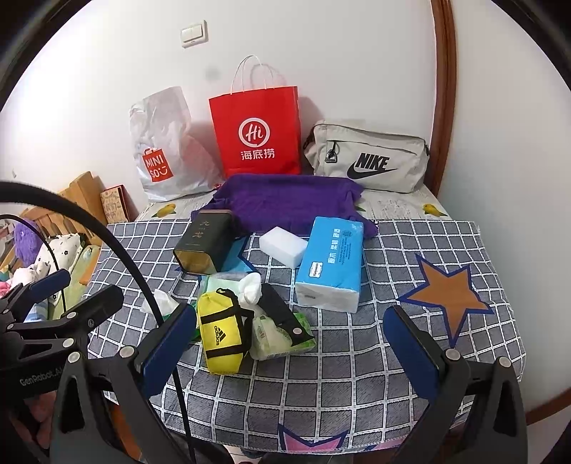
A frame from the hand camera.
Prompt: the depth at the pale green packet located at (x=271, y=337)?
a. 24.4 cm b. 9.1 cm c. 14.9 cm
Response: a. 24.4 cm

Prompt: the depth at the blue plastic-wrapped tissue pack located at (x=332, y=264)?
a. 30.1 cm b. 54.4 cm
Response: a. 30.1 cm

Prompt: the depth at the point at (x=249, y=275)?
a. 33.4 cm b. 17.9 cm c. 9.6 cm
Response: a. 33.4 cm

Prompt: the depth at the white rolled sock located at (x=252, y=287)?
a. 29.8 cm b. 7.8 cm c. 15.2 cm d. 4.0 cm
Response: a. 29.8 cm

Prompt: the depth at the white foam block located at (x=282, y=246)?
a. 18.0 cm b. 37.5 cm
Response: b. 37.5 cm

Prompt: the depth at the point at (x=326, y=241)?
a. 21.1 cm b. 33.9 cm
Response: b. 33.9 cm

